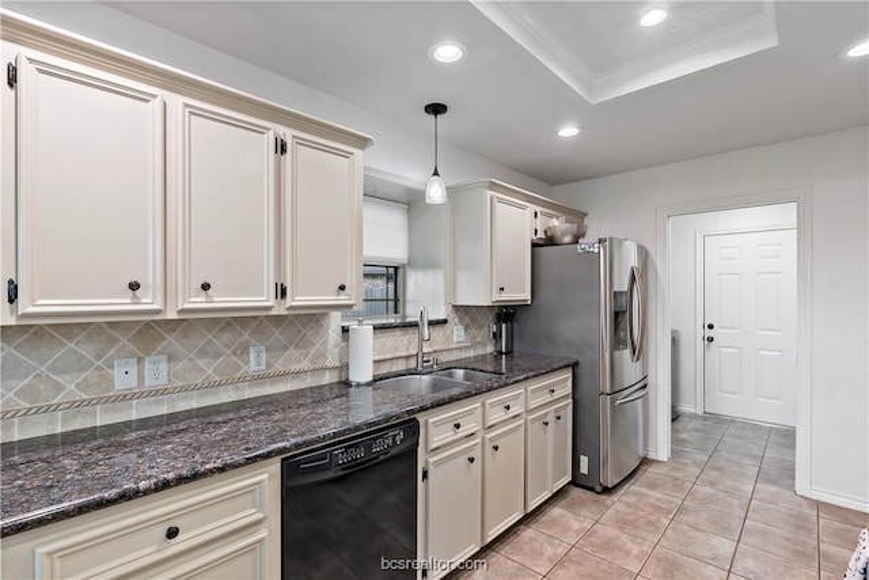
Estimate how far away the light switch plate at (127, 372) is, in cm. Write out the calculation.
Endpoints: (125, 358), (125, 389)
Actual size ≈ 12.1 cm
Size in pixels = 389 - 358 = 31 px
Focal length ≈ 420 px
Distance = focal length × actual size / size in pixels = 420 × 12.1 / 31 = 163.9 cm
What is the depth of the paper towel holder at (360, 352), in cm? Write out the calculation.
Endpoints: (360, 320), (360, 384)
Actual size ≈ 35.4 cm
Size in pixels = 384 - 320 = 64 px
Distance = focal length × actual size / size in pixels = 420 × 35.4 / 64 = 232.3 cm
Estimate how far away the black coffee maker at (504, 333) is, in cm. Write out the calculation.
Endpoints: (504, 306), (501, 355)
Actual size ≈ 40.1 cm
Size in pixels = √((504 - 501)² + (355 - 306)²) = 49 px
Distance = focal length × actual size / size in pixels = 420 × 40.1 / 49 = 343.7 cm
